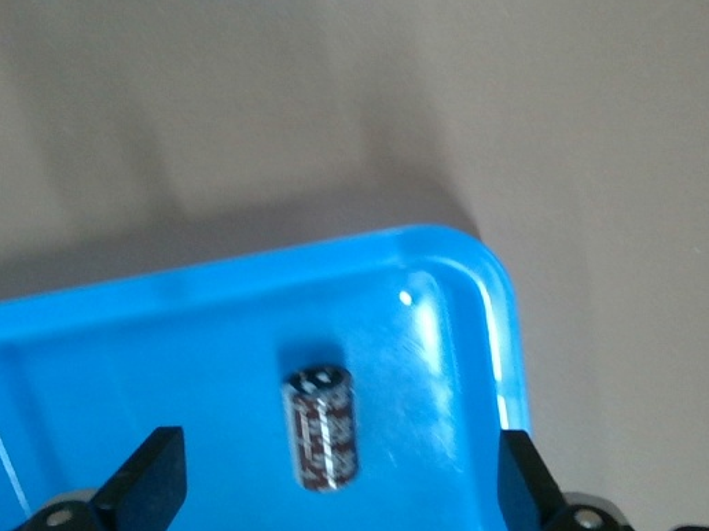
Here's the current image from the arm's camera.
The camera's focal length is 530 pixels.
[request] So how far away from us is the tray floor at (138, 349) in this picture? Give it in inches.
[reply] 9.4 inches
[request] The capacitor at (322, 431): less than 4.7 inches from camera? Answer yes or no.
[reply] no
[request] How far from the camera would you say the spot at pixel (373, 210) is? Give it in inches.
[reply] 8.9 inches
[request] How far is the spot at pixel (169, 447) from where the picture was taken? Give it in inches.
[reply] 5.6 inches
